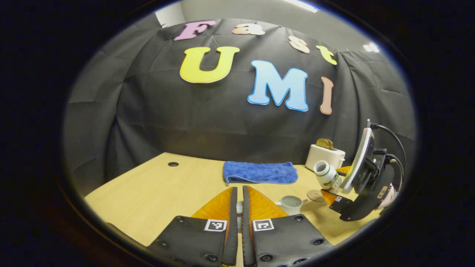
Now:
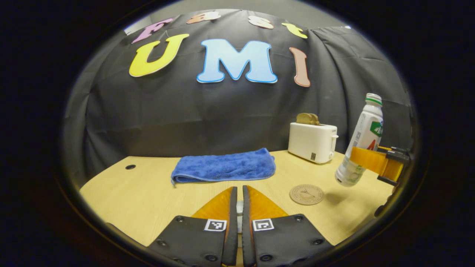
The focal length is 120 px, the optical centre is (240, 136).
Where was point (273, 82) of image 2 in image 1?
[305, 111]
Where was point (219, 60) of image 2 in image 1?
[267, 84]
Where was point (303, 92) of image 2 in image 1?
[325, 119]
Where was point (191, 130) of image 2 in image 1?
[235, 140]
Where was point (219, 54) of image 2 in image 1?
[266, 78]
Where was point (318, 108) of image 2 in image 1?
[334, 134]
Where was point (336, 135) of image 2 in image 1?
[343, 159]
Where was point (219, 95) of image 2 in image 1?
[263, 115]
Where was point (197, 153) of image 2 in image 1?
[235, 159]
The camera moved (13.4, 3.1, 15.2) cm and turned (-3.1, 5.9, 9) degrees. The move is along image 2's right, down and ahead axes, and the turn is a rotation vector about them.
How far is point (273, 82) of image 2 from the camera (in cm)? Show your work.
Match in image 1: (305, 111)
Lens distortion: too large to triangulate
Depth by eye ≈ 54.5 cm
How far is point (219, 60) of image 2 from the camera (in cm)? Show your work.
Match in image 1: (267, 84)
Lens distortion: too large to triangulate
Depth by eye ≈ 47.2 cm
